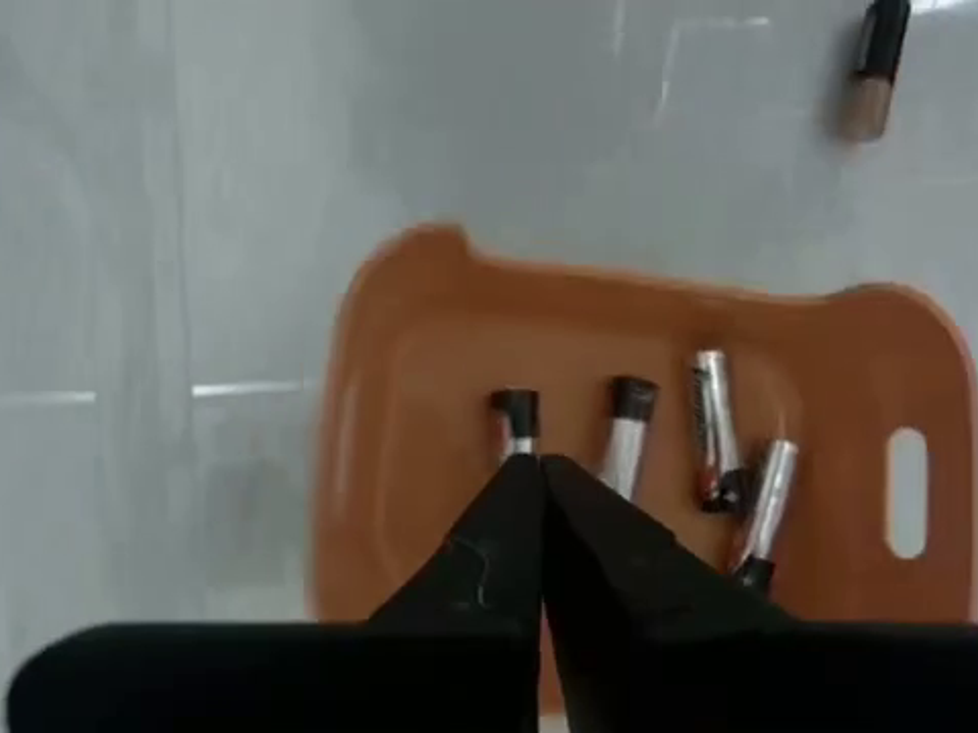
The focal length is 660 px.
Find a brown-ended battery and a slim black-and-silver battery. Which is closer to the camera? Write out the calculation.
Brown-ended battery: pixel (866, 104), depth: about 22.5 cm
Slim black-and-silver battery: pixel (722, 475), depth: about 20.3 cm
Depths: 20.3 < 22.5
Answer: slim black-and-silver battery
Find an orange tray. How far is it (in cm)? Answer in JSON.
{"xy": [463, 324], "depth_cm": 20.0}
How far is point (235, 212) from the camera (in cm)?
20.2
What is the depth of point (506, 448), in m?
0.195
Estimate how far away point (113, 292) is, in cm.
19.4
